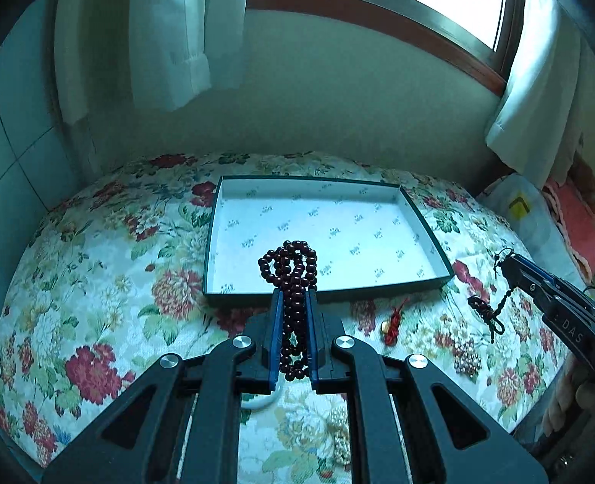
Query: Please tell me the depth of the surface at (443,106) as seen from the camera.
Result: 50.5 cm
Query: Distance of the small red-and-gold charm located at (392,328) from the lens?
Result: 24.8 cm
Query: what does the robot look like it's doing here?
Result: it seems to be picking up small trinkets, like the dark red beads, probably to put them in the shallow box.
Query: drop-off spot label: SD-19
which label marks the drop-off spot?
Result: the drop-off spot is labeled SD-19.
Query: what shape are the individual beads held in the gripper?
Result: they're small and round.
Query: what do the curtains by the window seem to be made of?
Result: they look like a light, thin fabric.
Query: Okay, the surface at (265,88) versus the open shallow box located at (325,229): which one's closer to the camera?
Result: the open shallow box located at (325,229)
